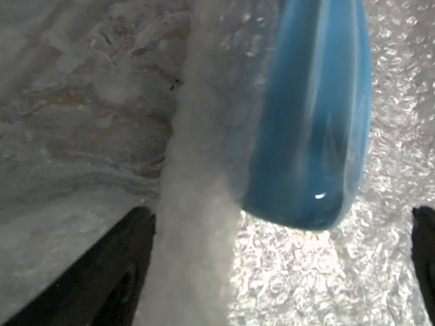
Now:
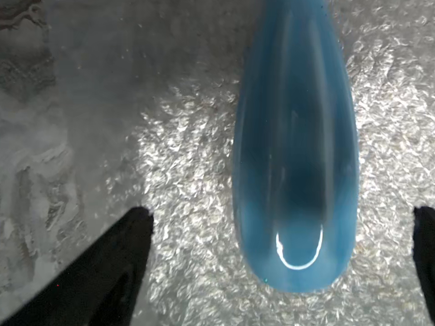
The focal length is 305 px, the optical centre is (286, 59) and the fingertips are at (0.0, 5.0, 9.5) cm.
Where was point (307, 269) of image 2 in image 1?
[324, 200]
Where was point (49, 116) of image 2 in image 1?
out of view
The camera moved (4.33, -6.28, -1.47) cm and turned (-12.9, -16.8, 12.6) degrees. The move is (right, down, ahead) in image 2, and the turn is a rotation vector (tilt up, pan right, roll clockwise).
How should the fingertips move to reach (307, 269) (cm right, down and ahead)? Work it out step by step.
Match in image 1: (324, 200)
Lens distortion: small
With the camera's turn undone = (324, 200) rotated by (12.9, 16.8, -12.6) degrees = (438, 111)
Parallax in y = 111 - 269 = -158 px
Pixels from centre = 111 - 59 = 52 px
Depth = (focal length * move down - pixels from centre * move ahead) / parallax = (305 * (-6.28) - 52 * (-1.47)) / (-158) = (-1915.4 - (-76.44)) / (-158) = -1838.96 / (-158) = 11.6 cm
Right of the camera ≈ 0.8 cm
Down from the camera ≈ 7.5 cm
Offset = (right, down, depth) - fingertips = (0.8, 7.5, 11.6) - (0.0, 5.0, 9.5) = (0.8, 2.5, 2.1) cm
Between the fingers? no
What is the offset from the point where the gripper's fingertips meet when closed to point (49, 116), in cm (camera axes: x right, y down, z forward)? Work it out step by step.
Match in image 1: out of view, so can't triangulate
Depth ≈ 17.8 cm
Right of the camera = (x - centre x) * depth / focal length = (49 - 286) * 17.8 / 305 = -13.8 cm
Down from the camera = (y - centre y) * depth / focal length = (116 - 59) * 17.8 / 305 = 3.3 cm
Offset = (right, down, depth) - fingertips = (-13.8, 3.3, 17.8) - (0.0, 5.0, 9.5) = (-13.8, -1.7, 8.3) cm
Between the fingers? no
